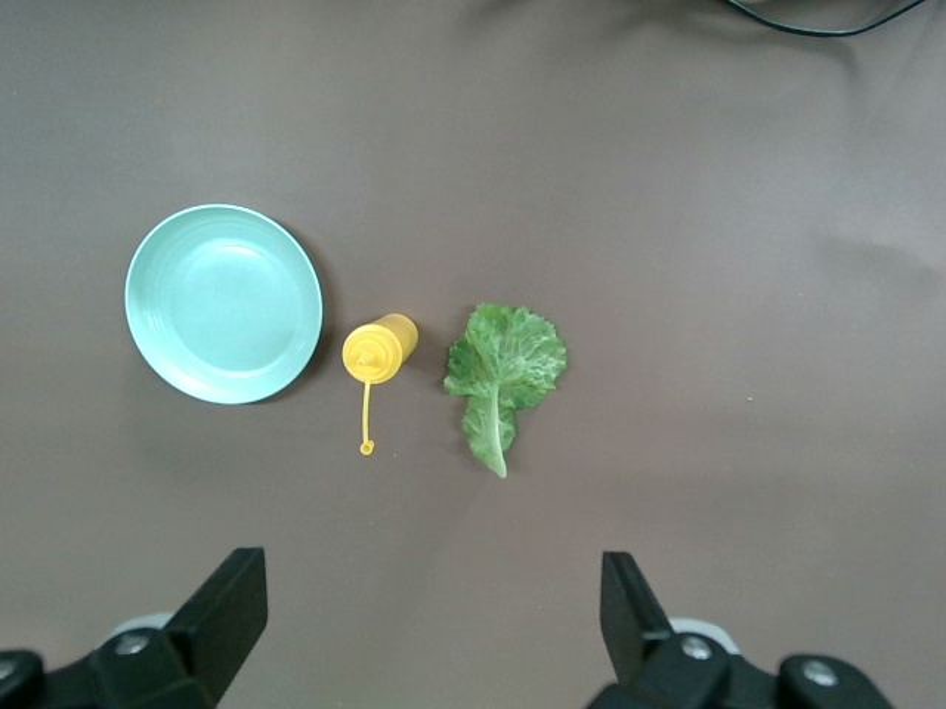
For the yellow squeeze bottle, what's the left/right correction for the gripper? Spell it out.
sixty-three millimetres left
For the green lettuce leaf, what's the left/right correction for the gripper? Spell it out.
forty-six millimetres right
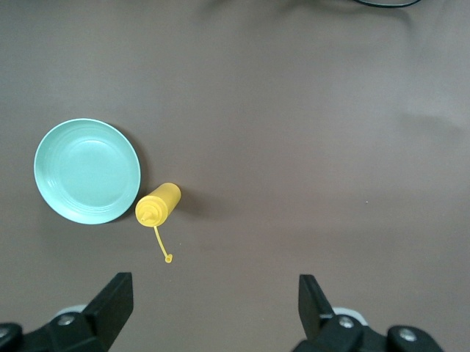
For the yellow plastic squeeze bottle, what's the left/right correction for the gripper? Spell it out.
one hundred six millimetres left
